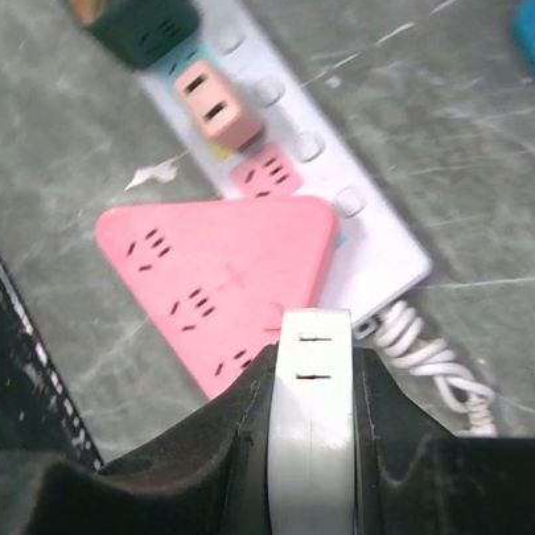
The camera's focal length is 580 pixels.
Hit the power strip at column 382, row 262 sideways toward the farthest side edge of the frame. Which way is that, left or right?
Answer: Left.
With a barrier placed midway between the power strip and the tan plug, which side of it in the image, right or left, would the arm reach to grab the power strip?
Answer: Right.
